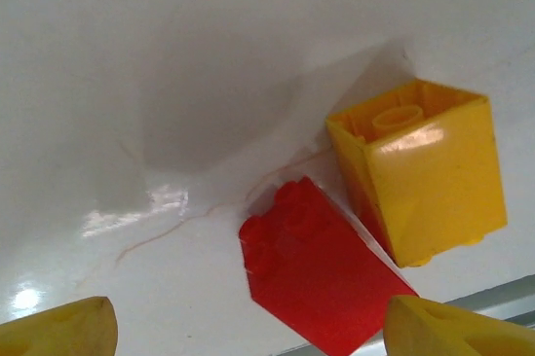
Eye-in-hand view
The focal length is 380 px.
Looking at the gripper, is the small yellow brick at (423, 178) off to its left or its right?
right
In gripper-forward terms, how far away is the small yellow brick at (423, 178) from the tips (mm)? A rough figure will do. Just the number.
16
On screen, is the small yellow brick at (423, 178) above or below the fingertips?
above
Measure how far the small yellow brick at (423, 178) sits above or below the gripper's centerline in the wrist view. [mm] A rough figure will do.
up 30
